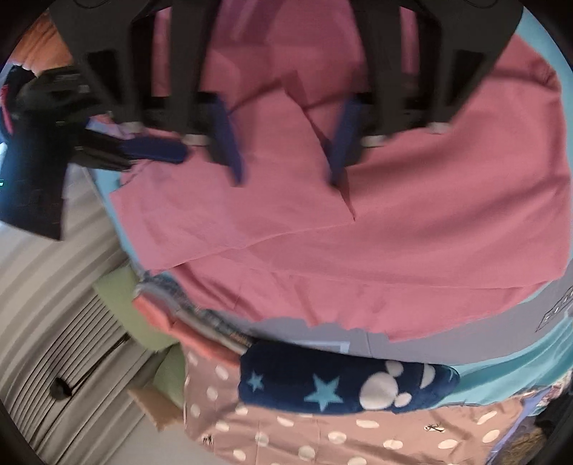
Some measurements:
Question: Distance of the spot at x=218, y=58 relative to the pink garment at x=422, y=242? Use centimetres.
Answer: approx 16.6 cm

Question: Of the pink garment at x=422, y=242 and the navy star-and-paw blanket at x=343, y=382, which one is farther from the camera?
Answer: My answer is the navy star-and-paw blanket.

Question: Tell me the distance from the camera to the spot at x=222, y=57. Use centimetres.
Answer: It's about 9.5 cm away.

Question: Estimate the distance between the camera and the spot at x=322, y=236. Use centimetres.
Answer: Maybe 14.0 cm.

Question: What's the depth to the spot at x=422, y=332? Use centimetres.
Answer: The depth is 15.4 cm.

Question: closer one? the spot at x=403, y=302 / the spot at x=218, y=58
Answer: the spot at x=218, y=58

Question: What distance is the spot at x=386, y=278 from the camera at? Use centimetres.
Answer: 13.8 cm from the camera.

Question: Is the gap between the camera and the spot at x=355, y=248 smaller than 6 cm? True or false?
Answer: False

